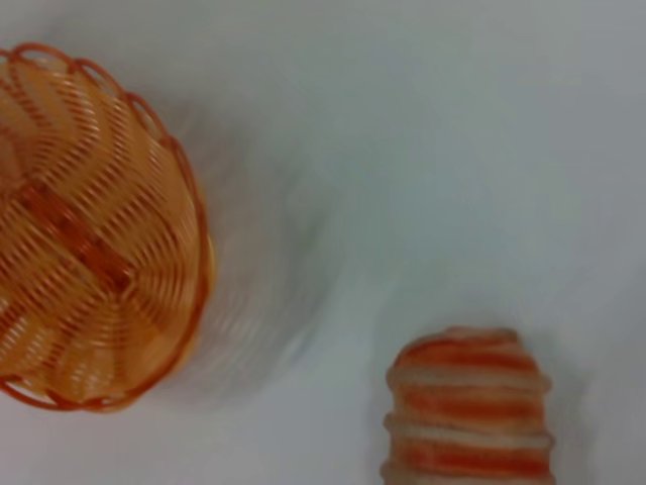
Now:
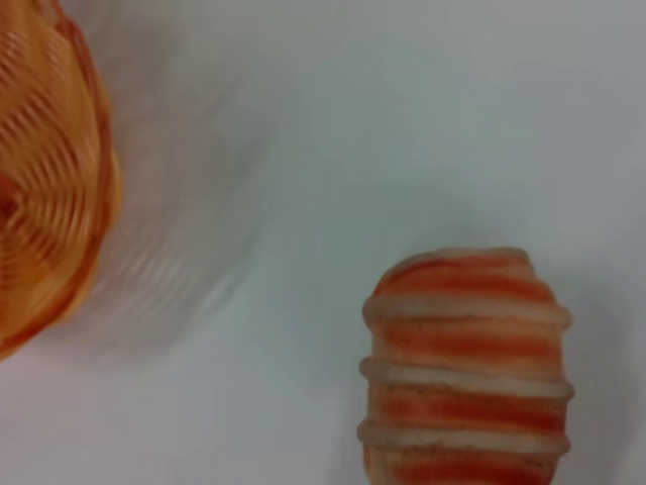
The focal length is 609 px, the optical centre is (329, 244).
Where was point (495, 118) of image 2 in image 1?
[528, 184]
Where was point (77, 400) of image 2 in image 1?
[183, 439]
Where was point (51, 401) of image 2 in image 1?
[163, 440]
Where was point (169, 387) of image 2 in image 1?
[258, 427]
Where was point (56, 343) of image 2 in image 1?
[165, 391]
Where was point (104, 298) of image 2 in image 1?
[202, 352]
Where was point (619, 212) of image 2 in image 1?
out of view
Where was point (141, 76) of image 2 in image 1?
[226, 165]
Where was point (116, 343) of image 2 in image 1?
[213, 389]
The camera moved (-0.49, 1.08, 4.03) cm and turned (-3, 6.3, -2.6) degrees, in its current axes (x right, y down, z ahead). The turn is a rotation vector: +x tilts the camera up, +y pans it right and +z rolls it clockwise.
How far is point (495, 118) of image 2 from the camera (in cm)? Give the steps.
Same point in image 1: (528, 184)
Lens distortion: small
Corrected for the turn = (528, 184) rotated by (3, -6.3, 2.6) degrees = (460, 161)
Disparity in y = 161 - 118 = 43 px
Pixels from centre = 161 - 244 = -83 px
Depth = (focal length × move down - pixels from centre × move ahead) / disparity = (609 × 1.08 - (-83) × 4.03) / 43 = (657.72 - (-334.49)) / 43 = 992.21 / 43 = 23.1 cm
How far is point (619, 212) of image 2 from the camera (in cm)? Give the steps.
Same point in image 1: out of view, so can't triangulate
Depth by eye ≈ 22.8 cm
